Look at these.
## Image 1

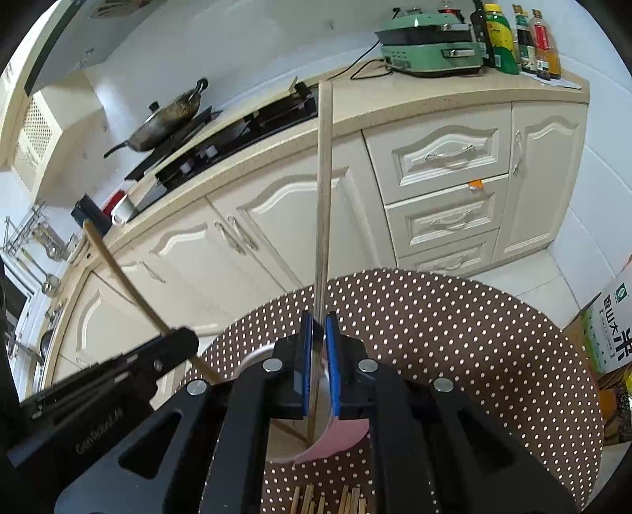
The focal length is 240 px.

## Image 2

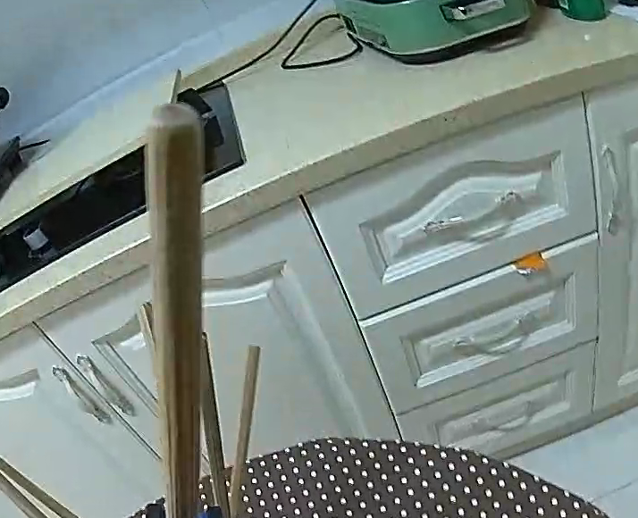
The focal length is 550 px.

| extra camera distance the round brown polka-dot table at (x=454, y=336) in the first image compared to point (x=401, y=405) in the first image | 145 mm |
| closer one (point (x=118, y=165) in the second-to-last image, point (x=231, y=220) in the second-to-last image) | point (x=231, y=220) in the second-to-last image |
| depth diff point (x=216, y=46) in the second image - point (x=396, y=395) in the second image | 202 mm |
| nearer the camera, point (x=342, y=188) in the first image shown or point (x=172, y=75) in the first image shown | point (x=342, y=188) in the first image shown |
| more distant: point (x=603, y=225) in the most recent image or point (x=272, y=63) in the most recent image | point (x=272, y=63) in the most recent image |
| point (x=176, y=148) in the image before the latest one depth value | 583 mm |
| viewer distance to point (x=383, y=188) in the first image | 561 mm |
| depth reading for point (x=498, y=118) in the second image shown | 643 mm |
